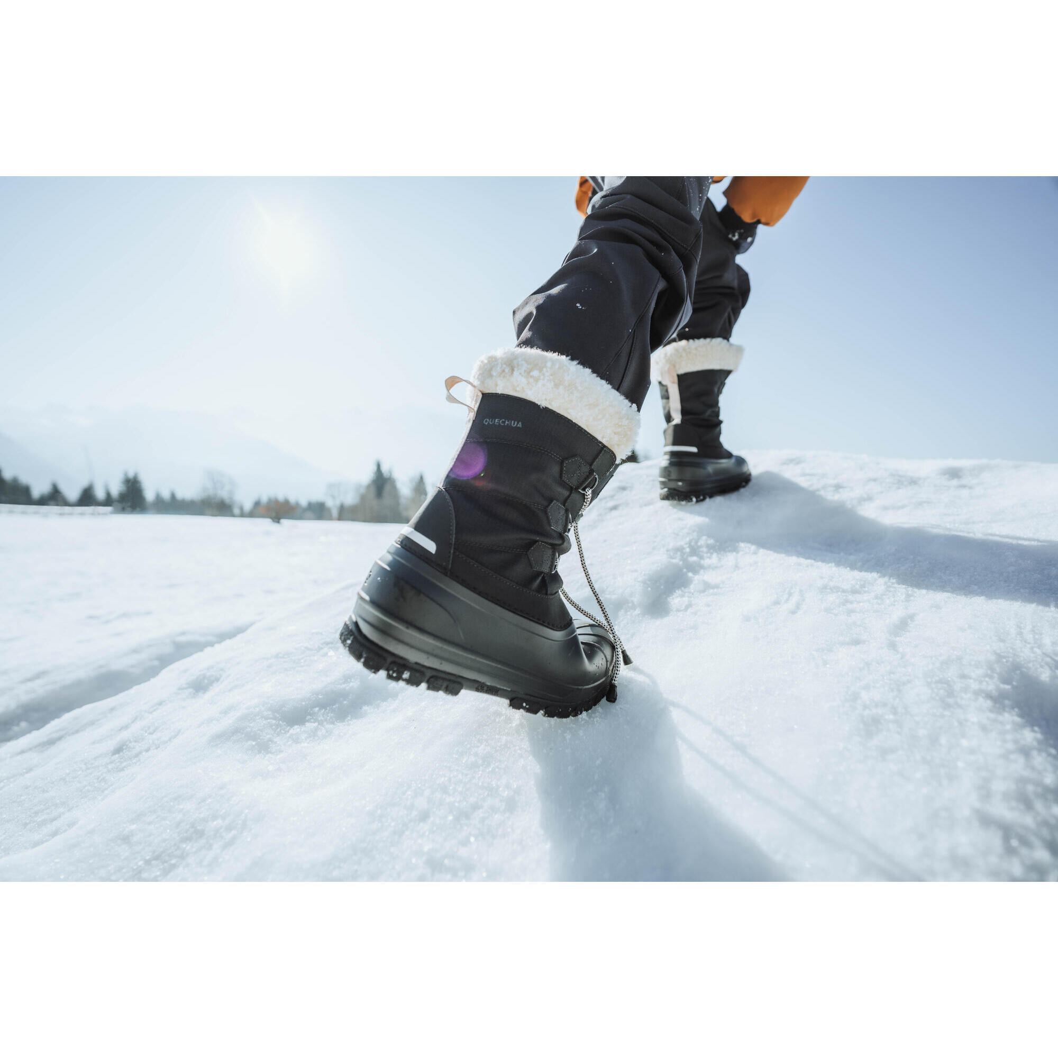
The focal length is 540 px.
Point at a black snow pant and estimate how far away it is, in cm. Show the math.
Position in the image: (641, 278)
Edge pixels: (548, 350), (728, 206)
Size in pixels = sqrt((728 - 548)**2 + (350 - 206)**2) = 231 px
Physical size ~ 24.7 cm
Distance = focal length * physical size / size in pixels = 540 * 24.7 / 231 = 57.7 cm
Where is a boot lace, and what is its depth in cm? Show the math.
Position in the image: (605, 614)
Edge pixels: (582, 490), (616, 699)
Size in pixels = sqrt((616 - 582)**2 + (699 - 490)**2) = 212 px
Physical size ~ 22.1 cm
Distance = focal length * physical size / size in pixels = 540 * 22.1 / 212 = 56.3 cm
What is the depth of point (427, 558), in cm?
48.2
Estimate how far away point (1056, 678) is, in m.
0.436
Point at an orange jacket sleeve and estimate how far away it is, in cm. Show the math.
Position in the image: (763, 197)
Edge pixels: (728, 201), (800, 191)
Size in pixels = sqrt((800 - 728)**2 + (201 - 191)**2) = 73 px
Physical size ~ 12.8 cm
Distance = focal length * physical size / size in pixels = 540 * 12.8 / 73 = 94.7 cm
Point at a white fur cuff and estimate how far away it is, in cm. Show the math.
Position in the image: (561, 391)
Edge pixels: (484, 355), (637, 427)
Size in pixels = sqrt((637 - 484)**2 + (427 - 355)**2) = 169 px
Physical size ~ 15.4 cm
Distance = focal length * physical size / size in pixels = 540 * 15.4 / 169 = 49.2 cm
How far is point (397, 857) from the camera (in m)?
0.394
